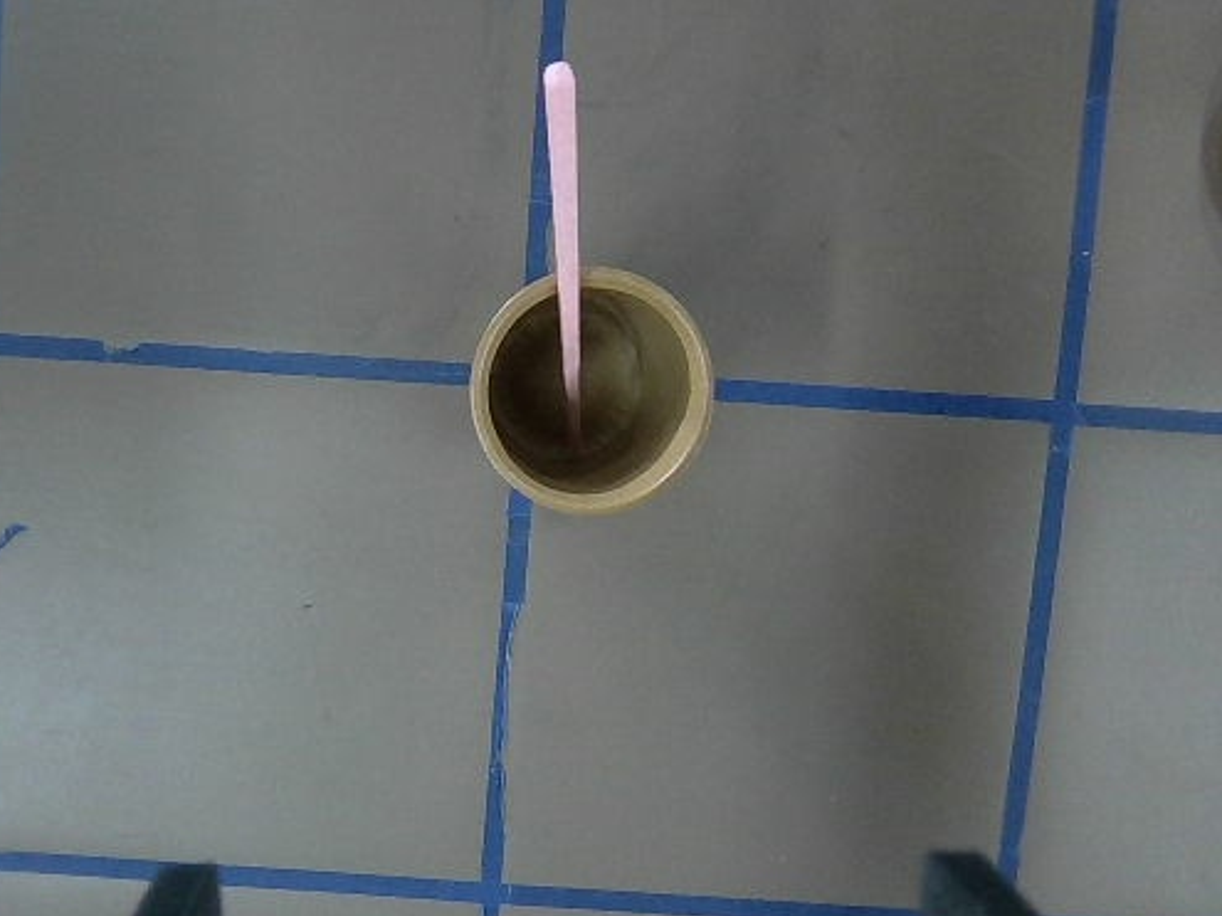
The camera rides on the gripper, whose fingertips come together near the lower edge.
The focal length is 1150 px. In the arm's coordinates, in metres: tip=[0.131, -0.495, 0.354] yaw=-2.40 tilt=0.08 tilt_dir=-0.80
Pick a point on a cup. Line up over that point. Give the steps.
Cup: at (657, 406)
Going straight down, the gripper lands at: (511, 569)
Error right in the image ≈ 0.056 m
Error up in the image ≈ 0.070 m
Image right, in the arm's axes = (cos(yaw), sin(yaw)) = (cos(-2.40), sin(-2.40)) = (-0.737, -0.675)
Image up, in the arm's axes = (-sin(yaw), cos(yaw)) = (0.675, -0.737)
Move = error right * image right + error up * image up = 0.056 * (-0.737, -0.675) + 0.070 * (0.675, -0.737) = (0.006, -0.089) m
Target = tip + move = (0.131, -0.495) + (0.006, -0.089) = (0.137, -0.584) m
Length of the move = sqrt(0.006^2 + (-0.089)^2) = 0.089 m
Lined up already (within 0.02 m)? 0.089 >= 0.02, so no
